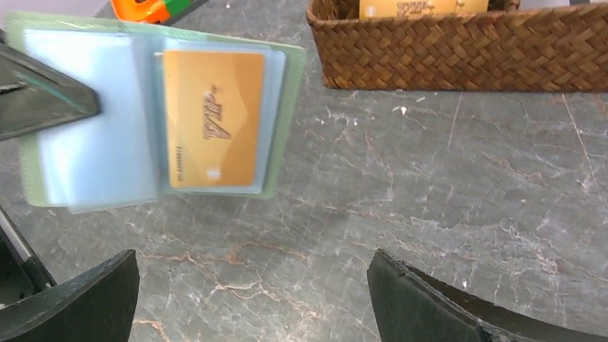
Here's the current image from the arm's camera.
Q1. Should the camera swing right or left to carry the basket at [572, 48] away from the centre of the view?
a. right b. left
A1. b.

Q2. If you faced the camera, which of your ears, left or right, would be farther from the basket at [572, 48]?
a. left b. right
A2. b.

